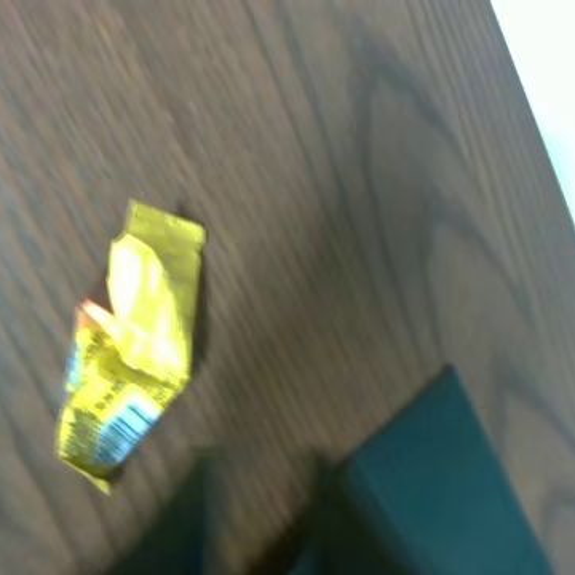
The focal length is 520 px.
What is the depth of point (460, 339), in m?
0.294
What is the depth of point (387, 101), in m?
0.270
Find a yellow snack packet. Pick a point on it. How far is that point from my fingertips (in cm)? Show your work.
Where the fingertips would meet: at (252, 471), depth ≈ 9.5 cm
Yellow snack packet: at (128, 374), depth ≈ 18.9 cm
Forward = object depth - fingertip depth = 18.9 - 9.5 = 9.4 cm
Right of the fingertips ≈ -4.6 cm
Down from the fingertips ≈ -0.2 cm
Total distance = √(forward² + right² + down²) = √(9.4² + (-4.6)² + (-0.2)²) = 10.5 cm
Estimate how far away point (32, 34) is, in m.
0.200
